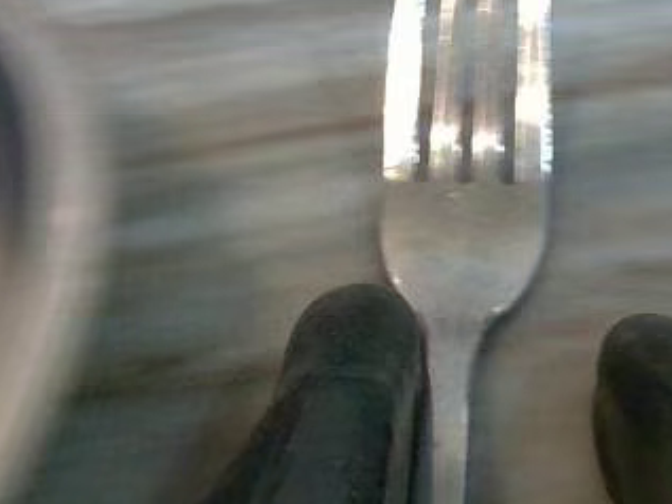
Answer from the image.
the spot at [316, 98] distance from lens	0.14 meters
the silver metal fork at [458, 159] observed depth	0.13 meters
depth of the spot at [441, 149]	0.13 meters
the spot at [365, 259] vs the spot at [363, 373] farther	The spot at [365, 259]
front-most of the spot at [181, 335], the spot at [47, 231]	The spot at [47, 231]
the spot at [533, 41] depth value	0.14 meters
